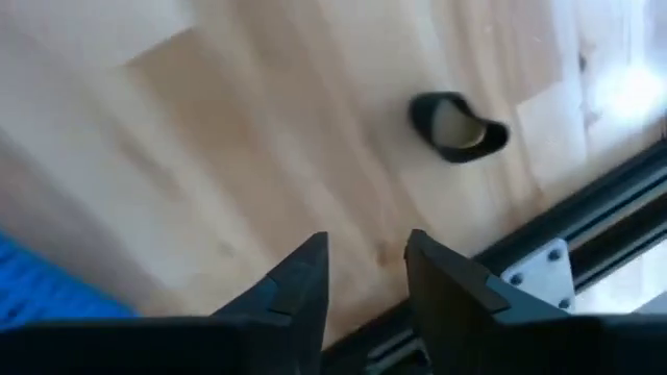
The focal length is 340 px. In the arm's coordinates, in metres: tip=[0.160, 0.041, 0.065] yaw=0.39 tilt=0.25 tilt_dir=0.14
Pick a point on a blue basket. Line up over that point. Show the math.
Blue basket: at (43, 295)
Going straight down, the gripper lands at: (324, 165)
Offset right in the image ≈ -0.126 m
Offset up in the image ≈ -0.036 m
Image right, in the arm's axes = (cos(yaw), sin(yaw)) = (cos(0.39), sin(0.39)) = (0.925, 0.380)
Image up, in the arm's axes = (-sin(yaw), cos(yaw)) = (-0.380, 0.925)
Move = offset right × image right + offset up × image up = -0.126 × (0.925, 0.380) + (-0.036) × (-0.380, 0.925) = (-0.103, -0.081) m
New position = tip + move = (0.160, 0.041) + (-0.103, -0.081) = (0.057, -0.040) m
Length of the move = √((-0.103)² + (-0.081)²) = 0.131 m
Lined up to begin with (within 0.02 m)? 0.131 ≥ 0.02, so no
